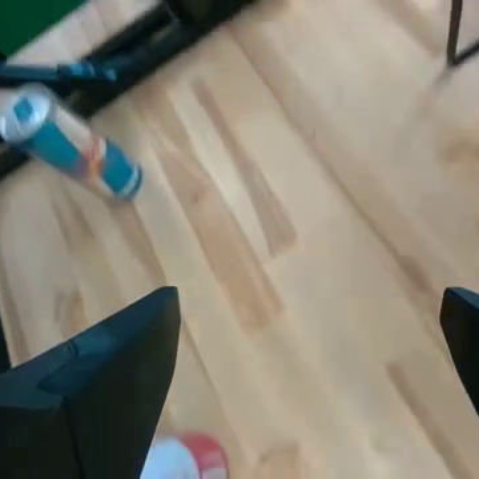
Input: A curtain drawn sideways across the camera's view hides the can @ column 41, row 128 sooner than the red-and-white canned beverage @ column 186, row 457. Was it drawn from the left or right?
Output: Left.
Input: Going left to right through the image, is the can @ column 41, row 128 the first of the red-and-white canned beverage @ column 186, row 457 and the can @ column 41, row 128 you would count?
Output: Yes.
